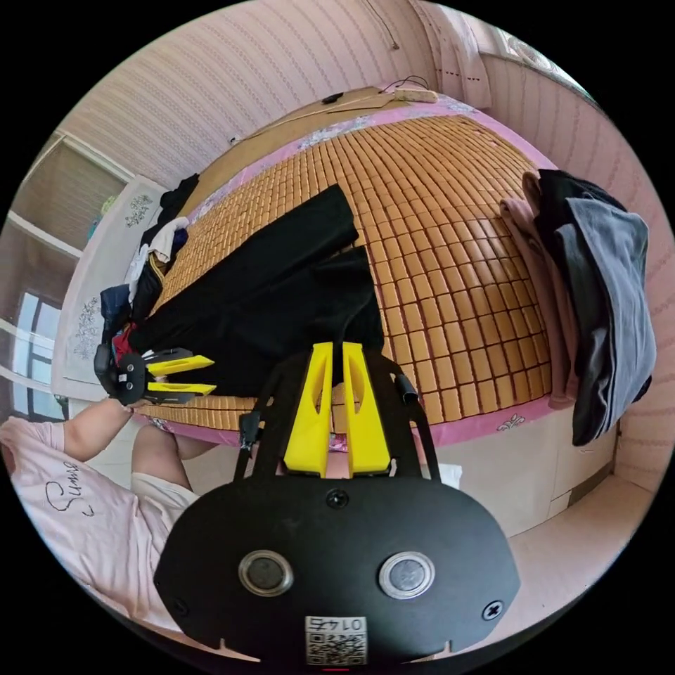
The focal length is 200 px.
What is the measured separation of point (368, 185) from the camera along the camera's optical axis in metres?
0.316

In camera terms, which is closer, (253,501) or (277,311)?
(253,501)

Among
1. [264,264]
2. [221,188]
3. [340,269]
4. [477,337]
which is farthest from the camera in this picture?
[221,188]

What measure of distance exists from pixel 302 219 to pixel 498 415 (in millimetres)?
456

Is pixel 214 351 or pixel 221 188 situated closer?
pixel 214 351

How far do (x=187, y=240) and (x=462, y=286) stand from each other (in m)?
0.937

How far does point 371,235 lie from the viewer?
28.3cm

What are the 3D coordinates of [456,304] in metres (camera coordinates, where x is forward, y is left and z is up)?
(0.217, -0.152, 0.049)

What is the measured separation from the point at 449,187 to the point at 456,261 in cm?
17.4

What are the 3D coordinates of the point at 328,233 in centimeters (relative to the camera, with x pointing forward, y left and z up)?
(30.8, 1.2, 19.0)

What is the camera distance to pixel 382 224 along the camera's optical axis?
0.921ft

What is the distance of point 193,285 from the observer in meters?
0.465

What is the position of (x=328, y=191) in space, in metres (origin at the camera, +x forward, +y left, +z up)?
(0.346, 0.015, 0.322)

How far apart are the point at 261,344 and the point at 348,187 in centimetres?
35.6

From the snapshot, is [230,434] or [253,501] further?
[230,434]

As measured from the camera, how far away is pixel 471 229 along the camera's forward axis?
0.732 feet

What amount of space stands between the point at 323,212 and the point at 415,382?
1.105 feet

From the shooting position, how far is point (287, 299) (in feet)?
1.015

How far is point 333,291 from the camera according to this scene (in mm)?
284

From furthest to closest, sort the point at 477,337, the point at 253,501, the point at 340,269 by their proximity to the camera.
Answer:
1. the point at 340,269
2. the point at 477,337
3. the point at 253,501

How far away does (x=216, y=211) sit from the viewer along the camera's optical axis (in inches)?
22.22

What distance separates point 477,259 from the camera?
21.4 centimetres

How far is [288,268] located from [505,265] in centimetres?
33.7
